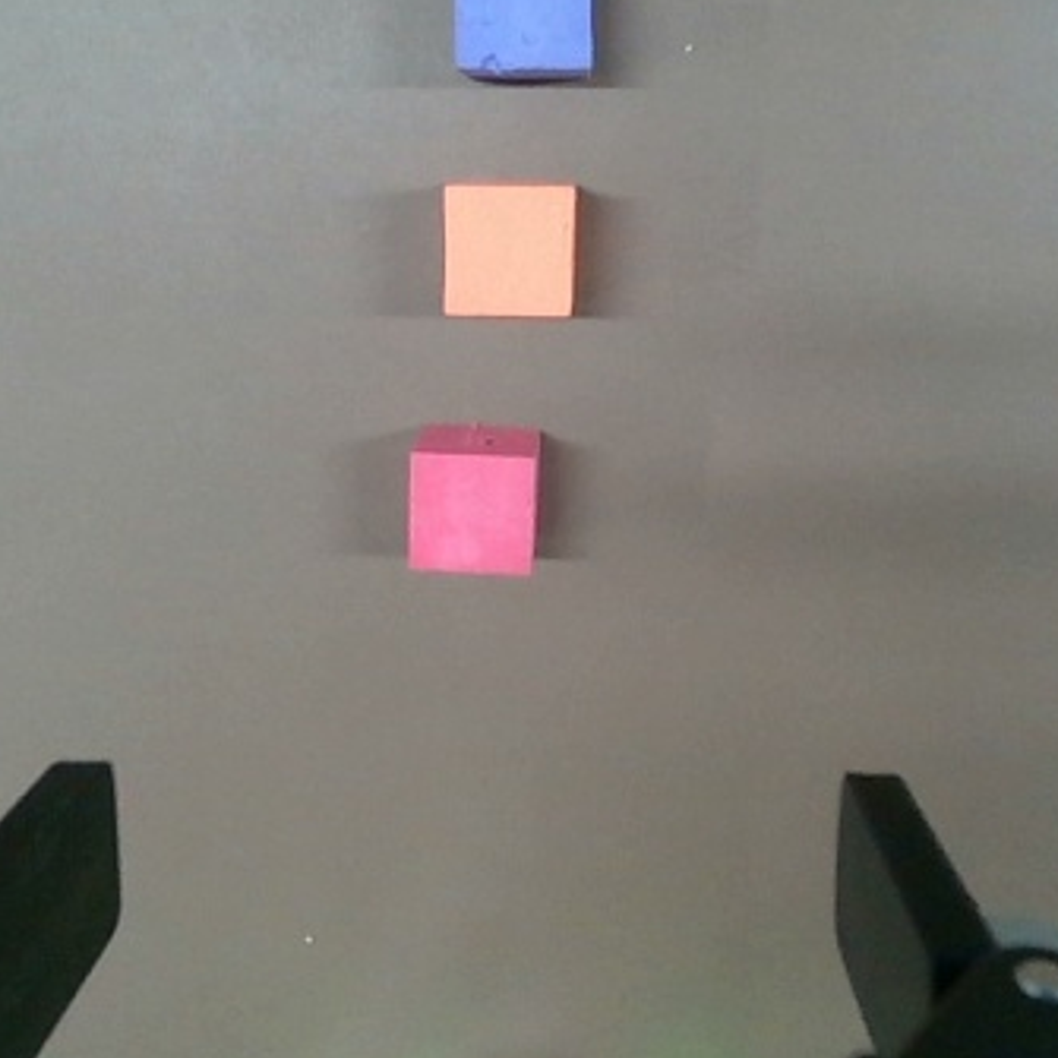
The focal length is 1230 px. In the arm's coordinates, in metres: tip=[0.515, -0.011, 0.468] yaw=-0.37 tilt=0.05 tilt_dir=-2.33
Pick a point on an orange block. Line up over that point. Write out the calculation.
Orange block: pixel (510, 251)
Where the gripper would land: (554, 377)
Offset right in the image ≈ -0.017 m
Offset up in the image ≈ 0.067 m
Image right, in the arm's axes = (cos(yaw), sin(yaw)) = (cos(-0.37), sin(-0.37)) = (0.932, -0.362)
Image up, in the arm's axes = (-sin(yaw), cos(yaw)) = (0.362, 0.932)
Move = offset right × image right + offset up × image up = -0.017 × (0.932, -0.362) + 0.067 × (0.362, 0.932) = (0.008, 0.069) m
New position = tip + move = (0.515, -0.011) + (0.008, 0.069) = (0.523, 0.058) m
Distance to move = √(0.008² + 0.069²) = 0.069 m
Already lined up (within 0.02 m)? 0.069 ≥ 0.02, so no
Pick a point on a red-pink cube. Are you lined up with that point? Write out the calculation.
Red-pink cube: pixel (475, 503)
Where the gripper would land: (554, 377)
Offset right in the image ≈ -0.037 m
Offset up in the image ≈ -0.053 m
Image right, in the arm's axes = (cos(yaw), sin(yaw)) = (cos(-0.37), sin(-0.37)) = (0.932, -0.362)
Image up, in the arm's axes = (-sin(yaw), cos(yaw)) = (0.362, 0.932)
Move = offset right × image right + offset up × image up = -0.037 × (0.932, -0.362) + (-0.053) × (0.362, 0.932) = (-0.054, -0.036) m
New position = tip + move = (0.515, -0.011) + (-0.054, -0.036) = (0.461, -0.047) m
Distance to move = √((-0.054)² + (-0.036)²) = 0.065 m
Lined up (within 0.02 m)? 0.065 ≥ 0.02, so no
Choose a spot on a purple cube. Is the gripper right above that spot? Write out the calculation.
Purple cube: pixel (522, 7)
Where the gripper would land: (554, 377)
Offset right in the image ≈ -0.008 m
Offset up in the image ≈ 0.176 m
Image right, in the arm's axes = (cos(yaw), sin(yaw)) = (cos(-0.37), sin(-0.37)) = (0.932, -0.362)
Image up, in the arm's axes = (-sin(yaw), cos(yaw)) = (0.362, 0.932)
Move = offset right × image right + offset up × image up = -0.008 × (0.932, -0.362) + 0.176 × (0.362, 0.932) = (0.056, 0.167) m
New position = tip + move = (0.515, -0.011) + (0.056, 0.167) = (0.571, 0.156) m
Distance to move = √(0.056² + 0.167²) = 0.176 m
Lined up (within 0.02 m)? 0.176 ≥ 0.02, so no
